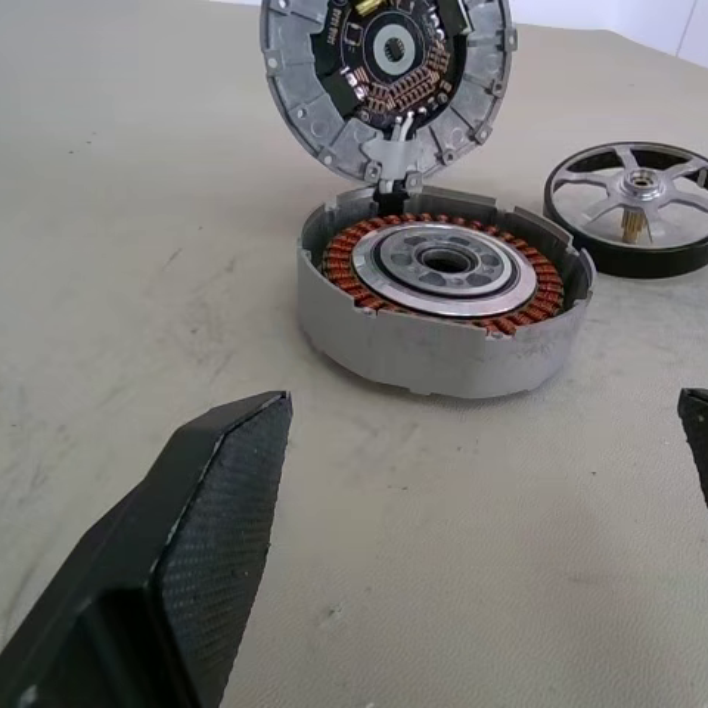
**Question:** Please report the distance between the lens and the housing. Use inches.
**Answer:** 6.7in

**Question:** width of the housing (inches)?
**Answer:** 3.4in

